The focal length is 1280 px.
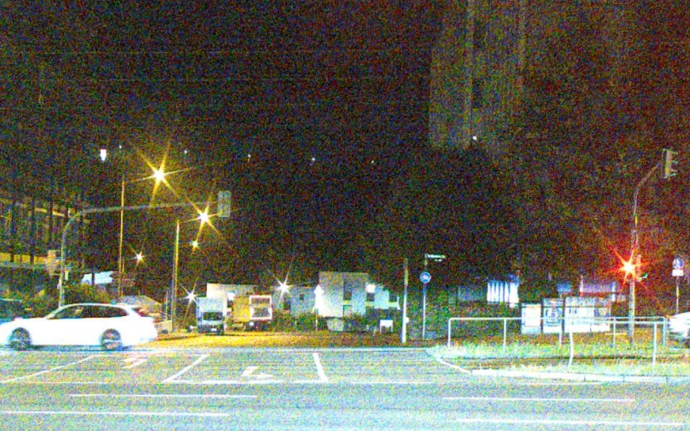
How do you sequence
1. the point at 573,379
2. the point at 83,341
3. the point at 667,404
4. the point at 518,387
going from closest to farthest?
the point at 667,404
the point at 518,387
the point at 573,379
the point at 83,341

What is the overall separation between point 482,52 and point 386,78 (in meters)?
46.7

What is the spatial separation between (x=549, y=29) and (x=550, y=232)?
14.9 metres

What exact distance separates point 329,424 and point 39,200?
54249mm

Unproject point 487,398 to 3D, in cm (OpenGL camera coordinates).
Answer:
(226, -275, -2008)

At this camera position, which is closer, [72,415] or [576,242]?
[72,415]

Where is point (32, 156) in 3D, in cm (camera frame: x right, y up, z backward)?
(-1666, 296, -6934)

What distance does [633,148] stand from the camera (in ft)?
169

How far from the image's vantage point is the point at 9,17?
204ft

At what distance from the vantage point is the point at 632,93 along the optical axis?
2241 inches

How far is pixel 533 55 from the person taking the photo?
209ft

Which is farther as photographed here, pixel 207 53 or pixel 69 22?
pixel 69 22

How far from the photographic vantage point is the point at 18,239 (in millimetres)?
64263

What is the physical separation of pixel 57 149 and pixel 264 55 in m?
45.9

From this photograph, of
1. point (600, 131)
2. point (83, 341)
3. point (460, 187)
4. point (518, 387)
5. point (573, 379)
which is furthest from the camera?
point (460, 187)

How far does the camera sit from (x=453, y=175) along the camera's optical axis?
5867 centimetres

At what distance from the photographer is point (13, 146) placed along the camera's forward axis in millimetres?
66054

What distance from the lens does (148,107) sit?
28.0 meters

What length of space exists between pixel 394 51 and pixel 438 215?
100ft

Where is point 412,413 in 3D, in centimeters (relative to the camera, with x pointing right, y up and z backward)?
(94, -263, -1776)

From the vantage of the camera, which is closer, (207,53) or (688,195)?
(207,53)

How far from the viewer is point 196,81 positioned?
31685 millimetres

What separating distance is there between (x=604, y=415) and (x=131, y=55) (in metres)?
14.9
